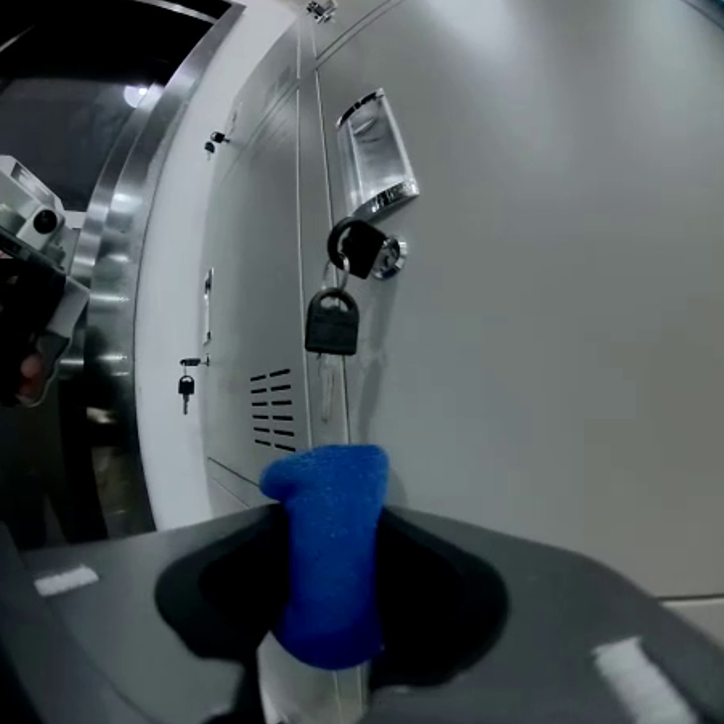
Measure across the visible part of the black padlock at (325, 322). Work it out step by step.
Actual size ~ 2.1 cm
Edge pixels: (305, 322), (358, 322)
Size in the image = 358 - 305 = 53 px
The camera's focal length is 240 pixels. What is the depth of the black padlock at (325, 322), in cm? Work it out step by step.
Depth = focal length * actual size / size in the image = 240 * 2.1 / 53 = 9.5 cm
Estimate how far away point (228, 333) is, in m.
0.258
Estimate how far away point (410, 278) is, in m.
0.099
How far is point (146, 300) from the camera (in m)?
0.339
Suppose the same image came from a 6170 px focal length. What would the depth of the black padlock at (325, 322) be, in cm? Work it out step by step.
Depth = focal length * actual size / size in the image = 6170 * 2.1 / 53 = 244.5 cm
